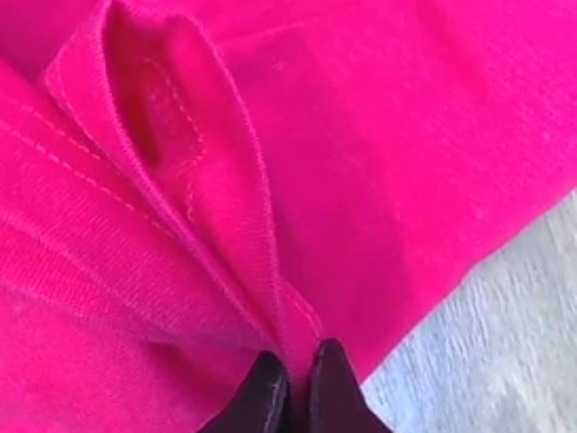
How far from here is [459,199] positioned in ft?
0.591

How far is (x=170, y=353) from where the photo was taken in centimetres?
17.5

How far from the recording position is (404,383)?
19.7 centimetres

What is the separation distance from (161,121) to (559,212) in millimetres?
95

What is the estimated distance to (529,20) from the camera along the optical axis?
0.571 ft

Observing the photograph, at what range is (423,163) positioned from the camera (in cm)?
18.0

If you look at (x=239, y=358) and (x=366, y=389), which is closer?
(x=239, y=358)

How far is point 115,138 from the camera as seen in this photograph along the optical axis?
14.6cm

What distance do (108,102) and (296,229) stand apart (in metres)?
0.054

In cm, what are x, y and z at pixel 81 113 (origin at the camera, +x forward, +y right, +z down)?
(14.8, -3.6, -1.8)

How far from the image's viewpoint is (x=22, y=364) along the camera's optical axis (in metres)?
0.181

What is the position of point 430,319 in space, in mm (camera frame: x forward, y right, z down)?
(194, 34, 25)

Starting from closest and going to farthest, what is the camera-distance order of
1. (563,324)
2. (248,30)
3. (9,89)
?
(9,89)
(248,30)
(563,324)

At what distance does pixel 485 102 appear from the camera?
0.580 feet

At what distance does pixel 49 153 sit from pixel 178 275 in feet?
0.100

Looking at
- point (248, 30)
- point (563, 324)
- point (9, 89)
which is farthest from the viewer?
point (563, 324)

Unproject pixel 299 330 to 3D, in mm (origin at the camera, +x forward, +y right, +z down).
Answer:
(143, 2, 20)

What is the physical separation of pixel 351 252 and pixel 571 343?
0.199 feet

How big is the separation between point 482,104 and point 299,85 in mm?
40

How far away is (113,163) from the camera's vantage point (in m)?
0.149

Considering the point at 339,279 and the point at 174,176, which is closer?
the point at 174,176

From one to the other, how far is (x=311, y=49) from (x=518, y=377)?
93mm

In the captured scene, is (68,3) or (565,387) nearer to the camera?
(68,3)
